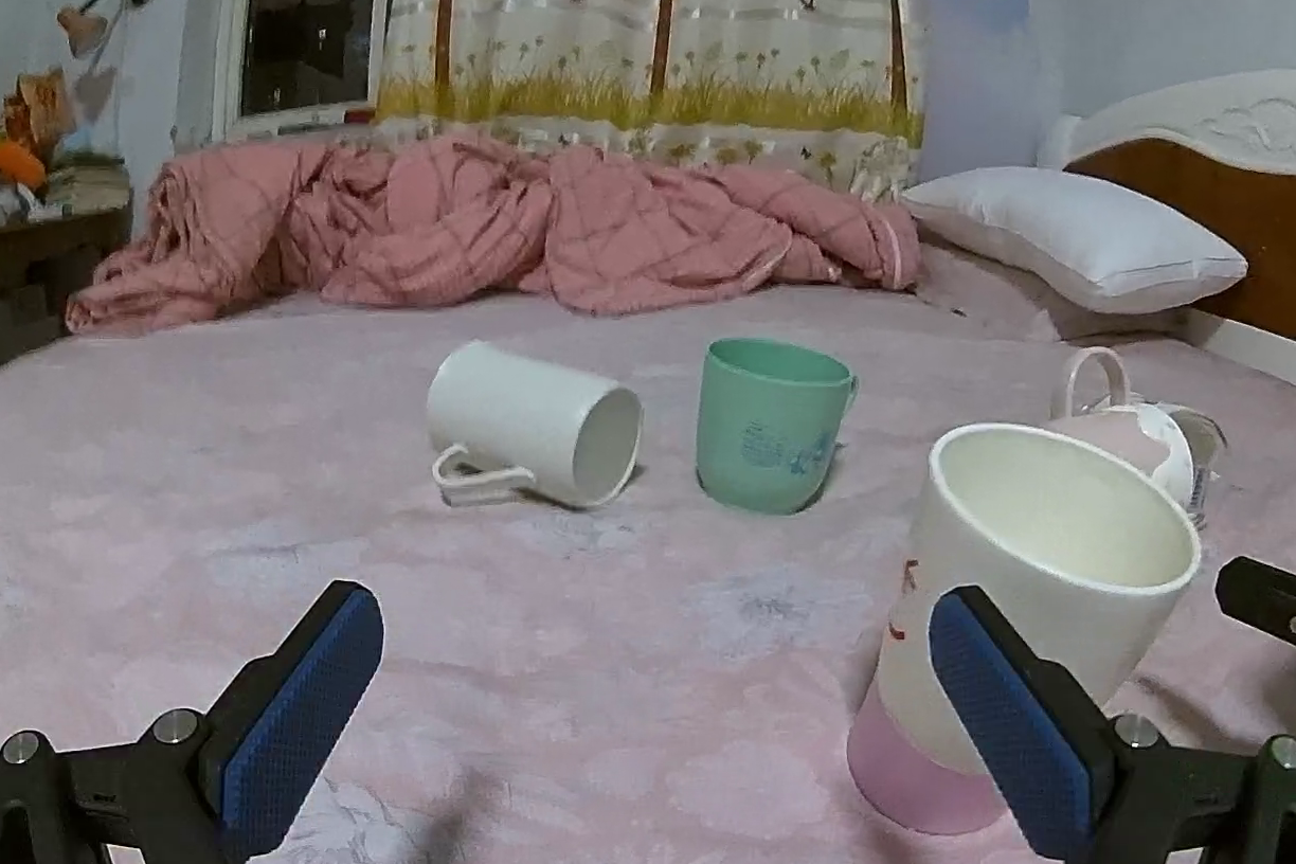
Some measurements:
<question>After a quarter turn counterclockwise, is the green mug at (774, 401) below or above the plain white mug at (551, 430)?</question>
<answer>Above.</answer>
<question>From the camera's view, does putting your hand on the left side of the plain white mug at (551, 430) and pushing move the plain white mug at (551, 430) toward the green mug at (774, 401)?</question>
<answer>Yes.</answer>
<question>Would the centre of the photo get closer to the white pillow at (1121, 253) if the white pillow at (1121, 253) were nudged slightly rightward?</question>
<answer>No.</answer>
